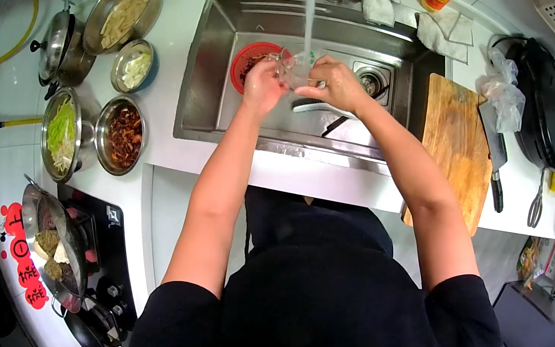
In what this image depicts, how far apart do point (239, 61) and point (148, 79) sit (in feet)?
0.884

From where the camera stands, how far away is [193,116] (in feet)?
1.773

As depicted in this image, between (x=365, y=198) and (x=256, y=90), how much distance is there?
32.8cm

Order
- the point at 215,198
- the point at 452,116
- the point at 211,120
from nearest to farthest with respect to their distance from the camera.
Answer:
the point at 215,198 < the point at 452,116 < the point at 211,120

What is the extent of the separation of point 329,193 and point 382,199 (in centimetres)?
13.0

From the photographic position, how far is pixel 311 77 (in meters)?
0.381

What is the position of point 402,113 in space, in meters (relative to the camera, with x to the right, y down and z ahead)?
(0.378, -0.186, 0.613)

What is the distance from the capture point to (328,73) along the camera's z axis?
1.160ft

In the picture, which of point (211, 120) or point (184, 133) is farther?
point (211, 120)

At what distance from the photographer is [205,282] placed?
0.229 meters

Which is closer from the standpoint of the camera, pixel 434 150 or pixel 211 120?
pixel 434 150

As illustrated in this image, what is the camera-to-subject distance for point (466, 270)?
0.186 metres

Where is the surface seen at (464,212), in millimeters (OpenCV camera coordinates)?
(460, 92, 426)

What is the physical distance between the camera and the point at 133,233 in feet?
1.850

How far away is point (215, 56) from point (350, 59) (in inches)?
15.93

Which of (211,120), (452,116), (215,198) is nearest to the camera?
(215,198)

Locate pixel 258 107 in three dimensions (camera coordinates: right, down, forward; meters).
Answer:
(-0.034, -0.118, 0.405)

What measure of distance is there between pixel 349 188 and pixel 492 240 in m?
1.522

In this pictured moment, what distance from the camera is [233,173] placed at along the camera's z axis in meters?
0.363

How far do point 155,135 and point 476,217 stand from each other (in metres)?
0.844

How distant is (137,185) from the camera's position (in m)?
0.536

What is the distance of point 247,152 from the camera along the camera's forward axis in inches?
15.54

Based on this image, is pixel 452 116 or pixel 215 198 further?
pixel 452 116
